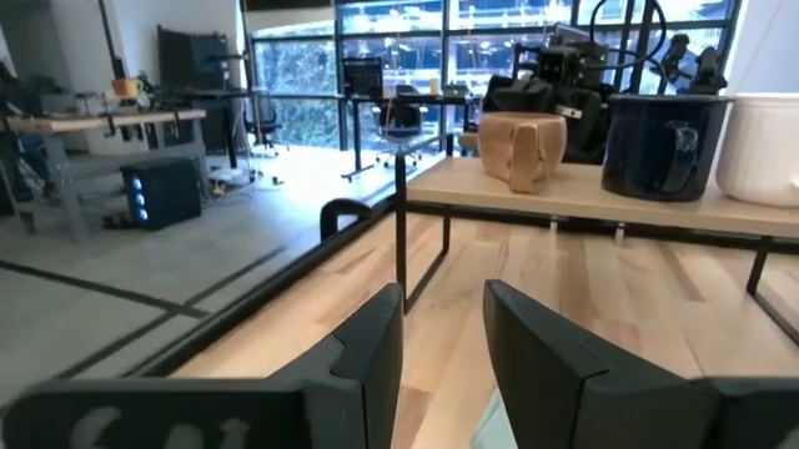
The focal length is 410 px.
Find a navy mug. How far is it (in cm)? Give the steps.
Pixel: (664, 135)
Edges: (661, 199), (671, 96)
Apparent size = sqrt((671 - 661)^2 + (199 - 96)^2) = 103 px
Physical size: about 8.7 cm
Depth = focal length * physical size / apparent size = 410 * 8.7 / 103 = 34.6 cm
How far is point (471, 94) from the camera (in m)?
3.774
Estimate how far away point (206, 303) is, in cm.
201.4
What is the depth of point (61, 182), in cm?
255.8
